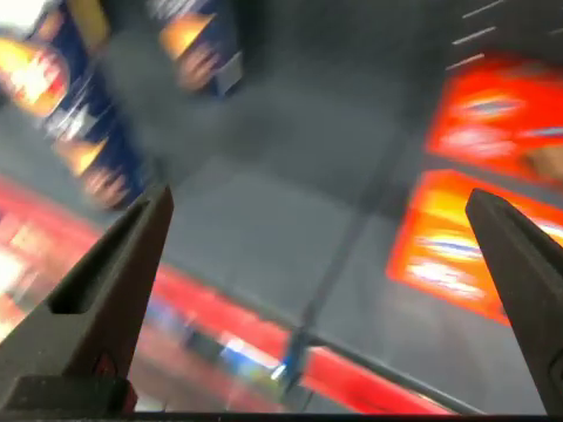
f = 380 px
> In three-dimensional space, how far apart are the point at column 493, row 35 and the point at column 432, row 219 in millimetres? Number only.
246
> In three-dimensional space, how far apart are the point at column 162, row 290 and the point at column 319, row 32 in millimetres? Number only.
348
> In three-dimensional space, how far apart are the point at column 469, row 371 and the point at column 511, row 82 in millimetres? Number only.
293
